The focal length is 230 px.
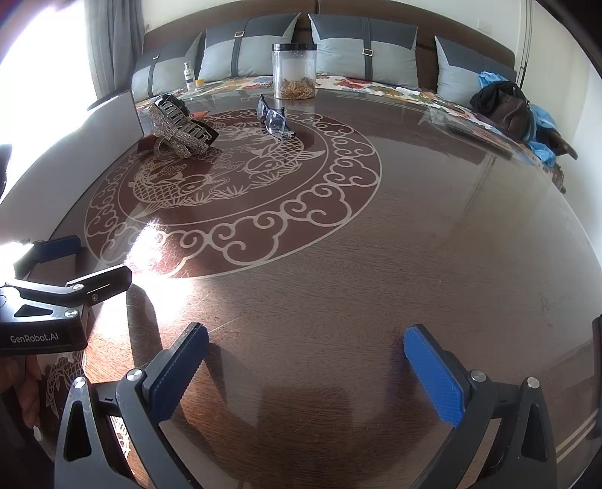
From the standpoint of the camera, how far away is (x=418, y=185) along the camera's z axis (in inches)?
7.58

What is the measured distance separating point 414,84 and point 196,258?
1.281m

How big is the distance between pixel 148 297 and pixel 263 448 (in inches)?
4.40

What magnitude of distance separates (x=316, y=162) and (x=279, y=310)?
0.150 m

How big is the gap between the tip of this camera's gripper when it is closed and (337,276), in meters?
0.032

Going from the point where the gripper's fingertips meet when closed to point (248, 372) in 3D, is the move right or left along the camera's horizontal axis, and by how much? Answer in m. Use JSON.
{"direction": "left", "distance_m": 0.029}

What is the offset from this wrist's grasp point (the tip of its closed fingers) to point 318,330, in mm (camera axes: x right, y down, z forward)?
(5, 0, -15)

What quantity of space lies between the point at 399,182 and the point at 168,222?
0.665ft

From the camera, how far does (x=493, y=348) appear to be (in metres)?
0.101

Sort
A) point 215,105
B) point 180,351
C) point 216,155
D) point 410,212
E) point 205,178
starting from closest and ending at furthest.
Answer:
point 180,351, point 410,212, point 205,178, point 216,155, point 215,105

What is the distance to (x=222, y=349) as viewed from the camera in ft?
0.351

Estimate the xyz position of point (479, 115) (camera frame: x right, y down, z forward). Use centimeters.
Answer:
(82.5, -68.0, 70.3)

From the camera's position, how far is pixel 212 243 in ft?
0.488

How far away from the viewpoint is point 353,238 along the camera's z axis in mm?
151

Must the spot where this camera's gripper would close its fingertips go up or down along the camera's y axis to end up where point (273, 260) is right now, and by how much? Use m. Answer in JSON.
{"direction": "up", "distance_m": 0.035}

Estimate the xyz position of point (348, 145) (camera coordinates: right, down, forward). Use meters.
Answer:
(0.048, -0.125, 0.234)

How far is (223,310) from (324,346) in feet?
0.189

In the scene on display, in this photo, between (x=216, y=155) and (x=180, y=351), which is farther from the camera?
(x=216, y=155)

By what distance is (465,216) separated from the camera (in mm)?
170

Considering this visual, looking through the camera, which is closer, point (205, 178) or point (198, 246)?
point (198, 246)

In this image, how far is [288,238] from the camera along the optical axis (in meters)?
0.151

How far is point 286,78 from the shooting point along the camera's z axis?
1.089 feet

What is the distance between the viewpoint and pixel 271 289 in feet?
0.422

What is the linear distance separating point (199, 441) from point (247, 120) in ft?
1.187

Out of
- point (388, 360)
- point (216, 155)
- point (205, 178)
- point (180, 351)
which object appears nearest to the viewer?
point (180, 351)

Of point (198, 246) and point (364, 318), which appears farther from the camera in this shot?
point (198, 246)

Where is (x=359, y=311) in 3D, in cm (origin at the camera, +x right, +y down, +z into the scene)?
(2.9, 2.9, 12.1)
